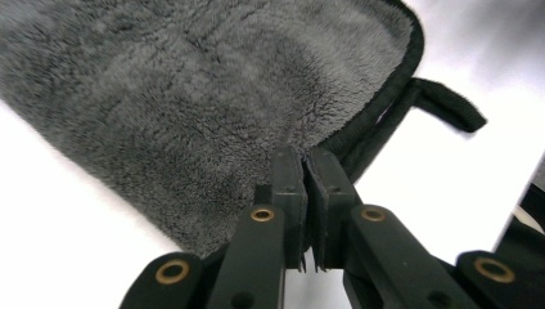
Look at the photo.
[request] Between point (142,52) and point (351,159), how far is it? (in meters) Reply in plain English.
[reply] The distance from point (351,159) to point (142,52) is 0.110 m.
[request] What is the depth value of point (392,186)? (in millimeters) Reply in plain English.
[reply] Point (392,186) lies at roughly 132 mm from the camera.
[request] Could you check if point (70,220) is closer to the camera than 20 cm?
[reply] Yes
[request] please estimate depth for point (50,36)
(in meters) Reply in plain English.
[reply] The camera sees point (50,36) at a depth of 0.132 m.
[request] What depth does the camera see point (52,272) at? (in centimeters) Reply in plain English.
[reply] Along the camera's viewing axis, point (52,272) is 11.0 cm out.
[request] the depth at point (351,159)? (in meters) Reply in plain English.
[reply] Along the camera's viewing axis, point (351,159) is 0.120 m out.
